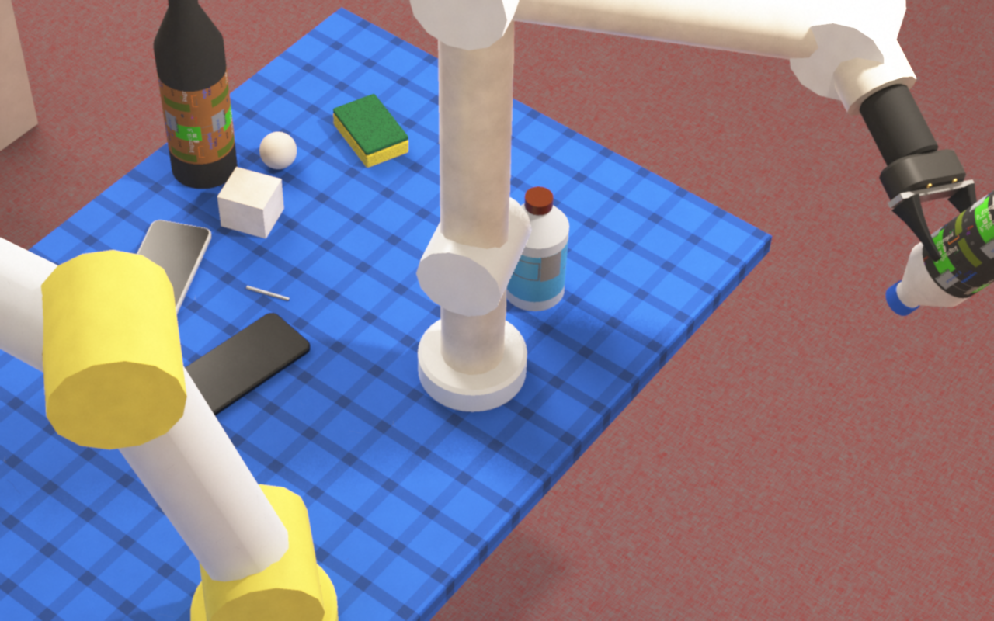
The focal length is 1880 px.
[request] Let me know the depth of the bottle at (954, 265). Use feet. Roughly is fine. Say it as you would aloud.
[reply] five feet
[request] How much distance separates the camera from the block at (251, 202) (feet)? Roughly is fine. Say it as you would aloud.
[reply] seven feet
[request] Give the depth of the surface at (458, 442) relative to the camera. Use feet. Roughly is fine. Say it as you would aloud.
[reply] six feet
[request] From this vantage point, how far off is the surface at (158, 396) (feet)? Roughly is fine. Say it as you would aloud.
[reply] five feet
